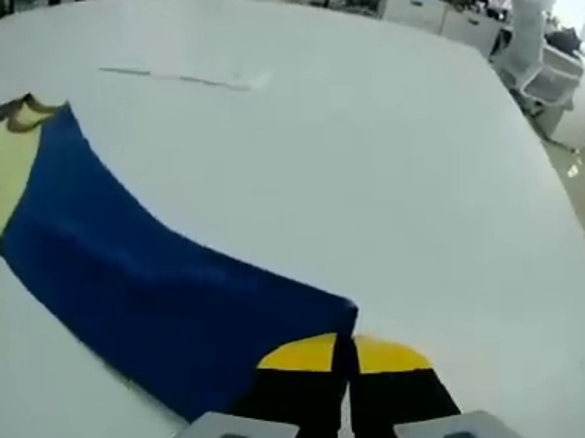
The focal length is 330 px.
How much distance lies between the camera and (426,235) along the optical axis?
25.7cm

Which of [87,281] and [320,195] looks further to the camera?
[320,195]

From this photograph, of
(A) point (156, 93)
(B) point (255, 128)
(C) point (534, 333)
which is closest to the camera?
(C) point (534, 333)

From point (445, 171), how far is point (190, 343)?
0.292 metres

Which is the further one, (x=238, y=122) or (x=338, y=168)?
(x=238, y=122)

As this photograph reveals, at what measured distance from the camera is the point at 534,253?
0.806 ft

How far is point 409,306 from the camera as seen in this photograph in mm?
211

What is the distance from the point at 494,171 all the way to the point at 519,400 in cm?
26.7

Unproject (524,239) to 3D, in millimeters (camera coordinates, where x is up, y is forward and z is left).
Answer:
(-25, 258, -221)

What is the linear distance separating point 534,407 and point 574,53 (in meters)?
2.803

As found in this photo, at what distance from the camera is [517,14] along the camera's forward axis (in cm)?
141.8

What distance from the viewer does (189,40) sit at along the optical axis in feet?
1.741

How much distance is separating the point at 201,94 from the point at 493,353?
41.5cm

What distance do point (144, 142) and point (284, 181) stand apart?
0.523 ft

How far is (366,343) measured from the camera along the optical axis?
104mm

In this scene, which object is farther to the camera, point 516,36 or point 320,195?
point 516,36

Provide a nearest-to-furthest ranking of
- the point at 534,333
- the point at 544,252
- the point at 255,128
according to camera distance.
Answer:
the point at 534,333, the point at 544,252, the point at 255,128

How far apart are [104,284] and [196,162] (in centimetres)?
14.6

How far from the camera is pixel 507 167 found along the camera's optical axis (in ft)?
1.115

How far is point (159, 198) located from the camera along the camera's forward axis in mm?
264

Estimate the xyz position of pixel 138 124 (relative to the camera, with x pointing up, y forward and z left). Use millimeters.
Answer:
(104, 337, 182)

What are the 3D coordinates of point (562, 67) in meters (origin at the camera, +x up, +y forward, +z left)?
(1.037, 1.483, -1.818)

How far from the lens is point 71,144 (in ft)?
0.986
